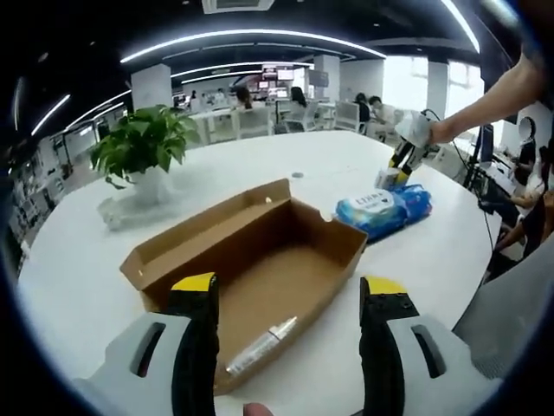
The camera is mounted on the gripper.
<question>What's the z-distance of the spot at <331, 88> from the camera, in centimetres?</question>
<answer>555.3 centimetres from the camera.</answer>
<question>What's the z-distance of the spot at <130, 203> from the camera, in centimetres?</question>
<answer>48.9 centimetres from the camera.</answer>
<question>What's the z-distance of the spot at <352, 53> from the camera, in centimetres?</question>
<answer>432.7 centimetres from the camera.</answer>
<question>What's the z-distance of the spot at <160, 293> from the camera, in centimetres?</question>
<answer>18.2 centimetres from the camera.</answer>
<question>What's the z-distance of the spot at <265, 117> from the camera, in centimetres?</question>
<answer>227.6 centimetres from the camera.</answer>
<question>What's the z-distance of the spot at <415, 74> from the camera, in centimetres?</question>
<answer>323.3 centimetres from the camera.</answer>
